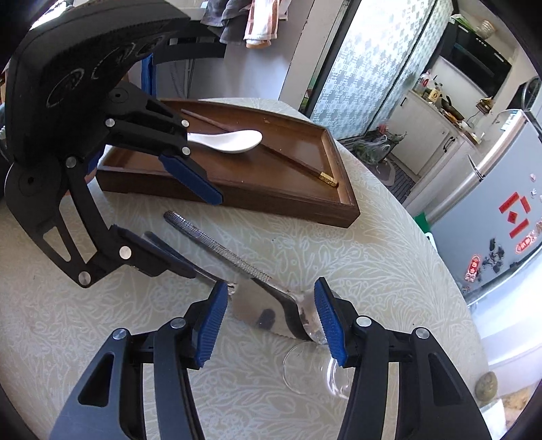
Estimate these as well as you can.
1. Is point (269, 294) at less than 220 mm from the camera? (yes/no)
yes
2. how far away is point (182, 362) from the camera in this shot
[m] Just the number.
0.060
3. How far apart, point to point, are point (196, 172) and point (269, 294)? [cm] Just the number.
10.8
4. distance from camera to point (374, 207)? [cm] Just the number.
26.1
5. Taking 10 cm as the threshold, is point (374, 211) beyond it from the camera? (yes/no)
yes
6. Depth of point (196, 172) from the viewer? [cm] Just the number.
13.9
